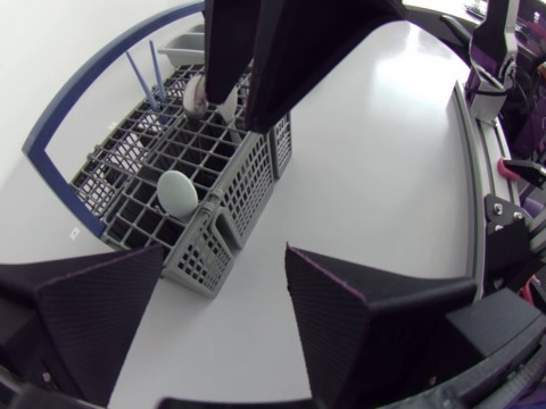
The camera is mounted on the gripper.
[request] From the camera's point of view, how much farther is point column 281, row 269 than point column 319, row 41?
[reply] Point column 281, row 269 is 185 mm farther back.
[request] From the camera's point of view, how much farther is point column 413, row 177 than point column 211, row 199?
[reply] Point column 413, row 177 is 136 mm farther back.
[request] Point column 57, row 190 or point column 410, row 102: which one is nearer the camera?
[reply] Point column 57, row 190 is in front.
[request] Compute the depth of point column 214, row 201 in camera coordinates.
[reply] 170 mm from the camera.
